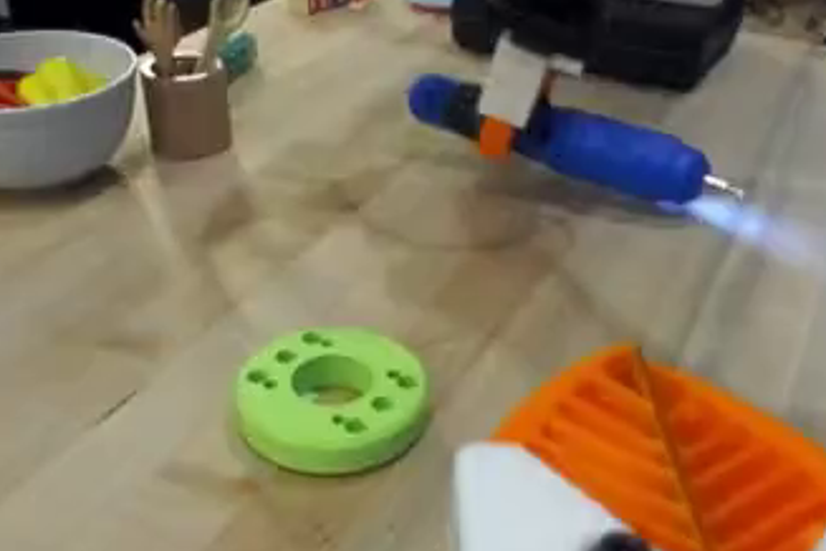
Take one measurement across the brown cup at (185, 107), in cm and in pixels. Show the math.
True span ≈ 7.1 cm
Edge pixels: (180, 54), (191, 157)
Span in the image = √((191 - 180)² + (157 - 54)²) = 104 px
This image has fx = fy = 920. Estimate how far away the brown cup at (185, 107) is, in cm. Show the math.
Distance = focal length · true span / span in the image = 920 · 7.1 / 104 = 62.8 cm
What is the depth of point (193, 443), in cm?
41.7
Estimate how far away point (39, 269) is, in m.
0.536
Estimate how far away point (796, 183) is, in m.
0.644
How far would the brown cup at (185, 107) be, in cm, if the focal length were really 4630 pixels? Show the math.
Distance = focal length · true span / span in the image = 4630 · 7.1 / 104 = 316.1 cm
